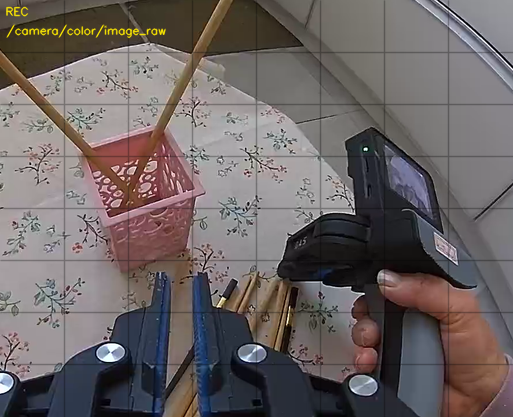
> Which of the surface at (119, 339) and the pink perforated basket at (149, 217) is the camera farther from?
pink perforated basket at (149, 217)
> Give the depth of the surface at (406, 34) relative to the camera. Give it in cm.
72.2
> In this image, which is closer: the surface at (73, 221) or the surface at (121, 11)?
surface at (73, 221)
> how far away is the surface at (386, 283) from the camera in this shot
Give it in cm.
18.2
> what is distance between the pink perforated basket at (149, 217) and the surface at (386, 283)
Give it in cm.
16.8
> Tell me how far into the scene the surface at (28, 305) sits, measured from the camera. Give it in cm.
26.3
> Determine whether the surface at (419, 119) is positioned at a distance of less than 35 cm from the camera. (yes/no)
No
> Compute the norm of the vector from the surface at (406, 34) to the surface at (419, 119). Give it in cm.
20.4
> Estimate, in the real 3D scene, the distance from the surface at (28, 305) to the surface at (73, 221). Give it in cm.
9.7
